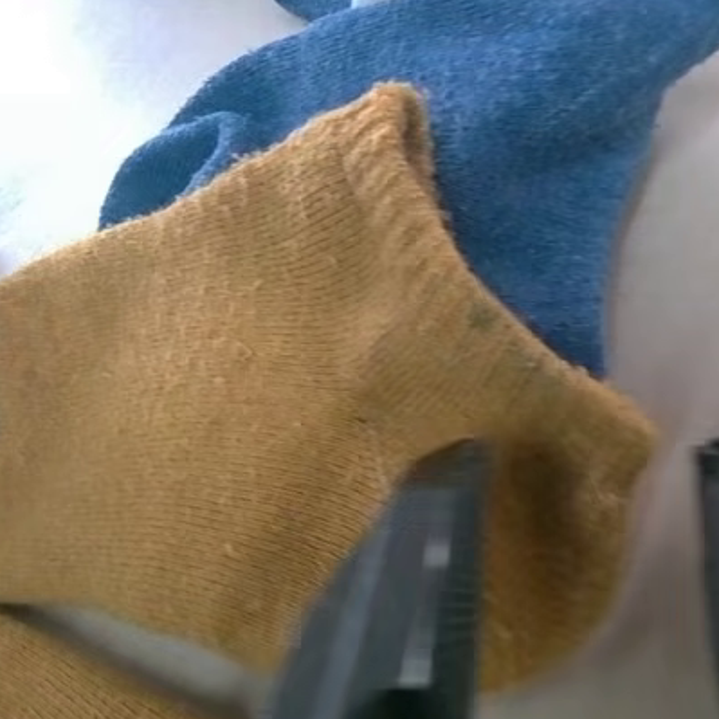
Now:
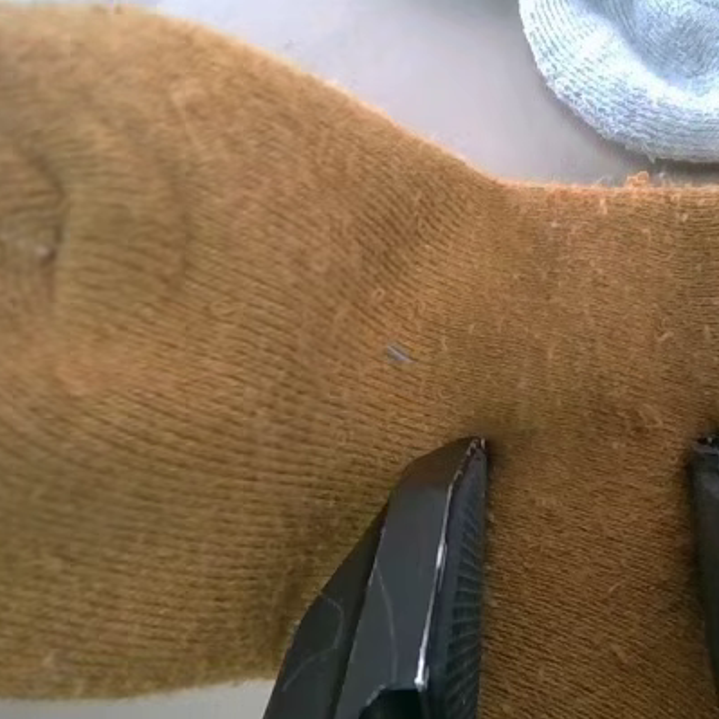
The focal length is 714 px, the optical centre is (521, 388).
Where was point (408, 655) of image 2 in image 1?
on the gripper
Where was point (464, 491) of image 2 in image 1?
on the gripper
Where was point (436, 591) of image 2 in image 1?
on the gripper
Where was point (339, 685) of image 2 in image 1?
on the gripper
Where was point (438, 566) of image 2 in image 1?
on the gripper
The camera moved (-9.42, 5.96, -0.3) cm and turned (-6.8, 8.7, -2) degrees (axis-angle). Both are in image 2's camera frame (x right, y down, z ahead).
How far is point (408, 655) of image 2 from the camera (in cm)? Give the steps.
Same point in image 1: it moves with the camera, so can't triangulate
Depth ≈ 6.0 cm
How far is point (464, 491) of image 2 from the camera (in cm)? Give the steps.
Same point in image 1: it moves with the camera, so can't triangulate
Depth ≈ 7.8 cm
